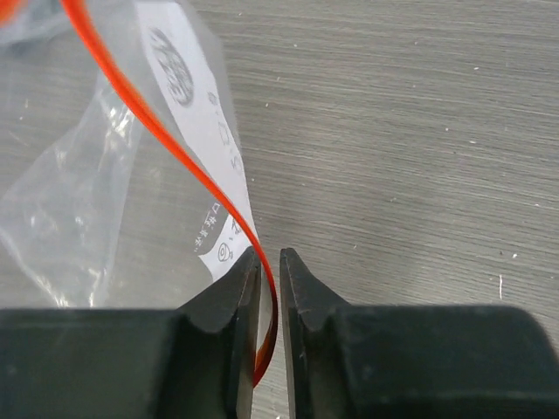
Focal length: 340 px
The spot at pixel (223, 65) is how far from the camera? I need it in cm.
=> 32.6
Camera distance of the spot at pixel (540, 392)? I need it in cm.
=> 3.0
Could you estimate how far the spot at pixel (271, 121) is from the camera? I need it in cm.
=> 30.4
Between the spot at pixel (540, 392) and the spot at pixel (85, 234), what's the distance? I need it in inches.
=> 13.9
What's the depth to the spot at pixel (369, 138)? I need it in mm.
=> 284
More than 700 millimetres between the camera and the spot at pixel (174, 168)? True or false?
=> false
